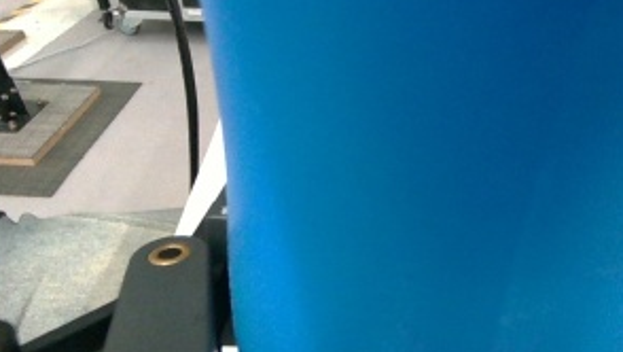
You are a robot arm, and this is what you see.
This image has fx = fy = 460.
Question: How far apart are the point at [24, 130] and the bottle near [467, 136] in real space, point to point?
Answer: 1.676m

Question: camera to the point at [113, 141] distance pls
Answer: 1.450m

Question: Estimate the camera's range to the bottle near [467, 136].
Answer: 0.045m

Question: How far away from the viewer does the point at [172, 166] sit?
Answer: 1.348m

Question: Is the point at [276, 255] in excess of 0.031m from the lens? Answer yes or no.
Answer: yes

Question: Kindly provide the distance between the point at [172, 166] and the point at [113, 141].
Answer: 0.244m

